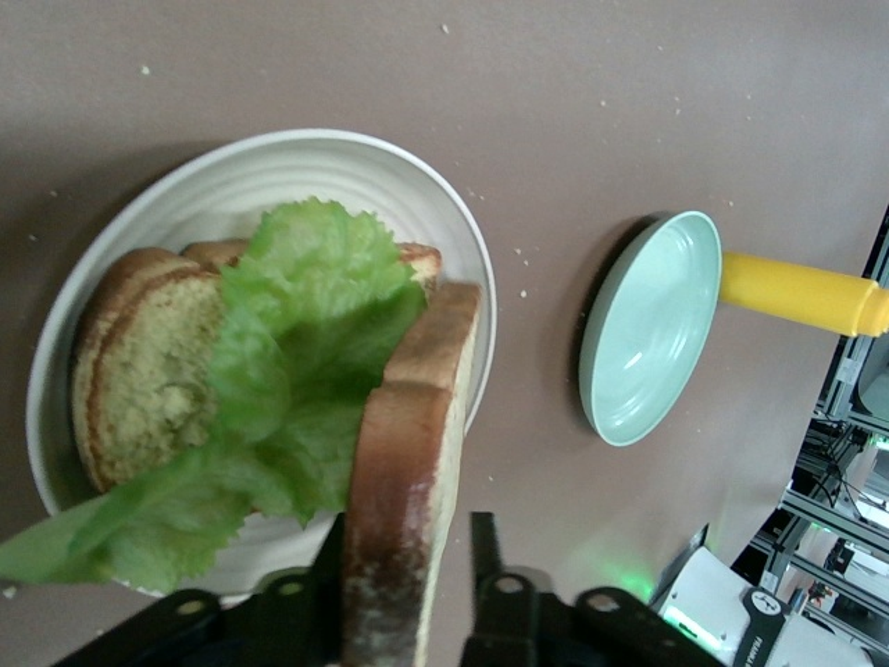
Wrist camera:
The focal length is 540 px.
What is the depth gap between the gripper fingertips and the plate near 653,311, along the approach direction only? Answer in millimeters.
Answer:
304 millimeters.
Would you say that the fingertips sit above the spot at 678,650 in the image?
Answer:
Yes.
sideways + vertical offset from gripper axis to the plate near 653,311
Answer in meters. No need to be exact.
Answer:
Right: 0.19 meters / up: 0.06 meters.
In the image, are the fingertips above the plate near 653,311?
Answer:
No.
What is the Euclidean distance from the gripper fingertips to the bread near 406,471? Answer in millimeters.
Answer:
61 millimeters.
